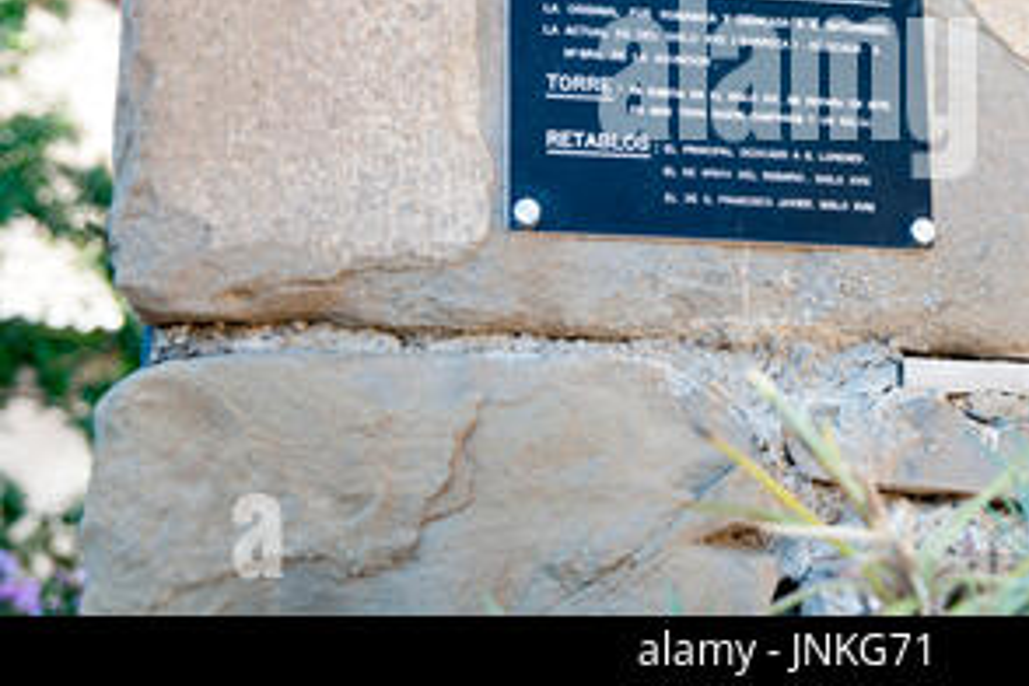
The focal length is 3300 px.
What is the depth value of the black metal plaque near (715, 96), in meters? A rough figure will do. -> 2.4
